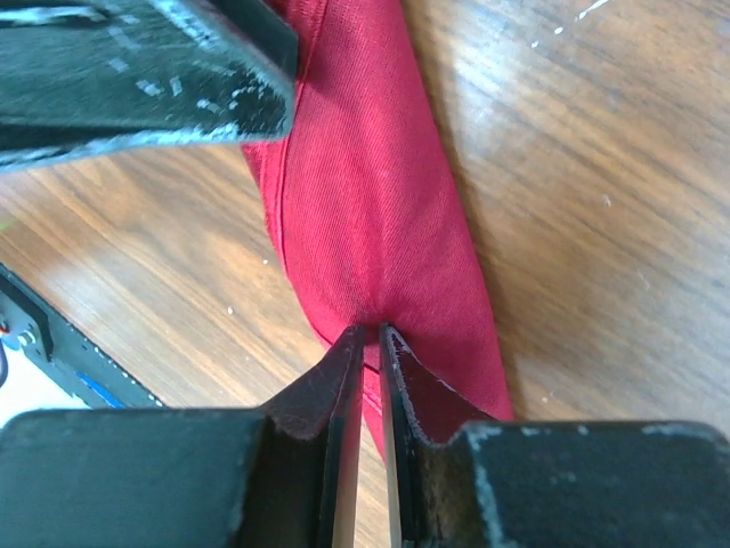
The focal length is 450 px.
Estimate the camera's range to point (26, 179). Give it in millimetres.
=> Its depth is about 256 mm.
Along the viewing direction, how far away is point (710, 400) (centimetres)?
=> 12.1 cm, roughly.
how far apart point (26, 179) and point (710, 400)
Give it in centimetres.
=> I get 33.4 cm.
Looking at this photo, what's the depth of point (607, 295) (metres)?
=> Close to 0.120 m.
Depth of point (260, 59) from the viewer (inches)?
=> 3.2 in, roughly.
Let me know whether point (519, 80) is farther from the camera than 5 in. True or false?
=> false
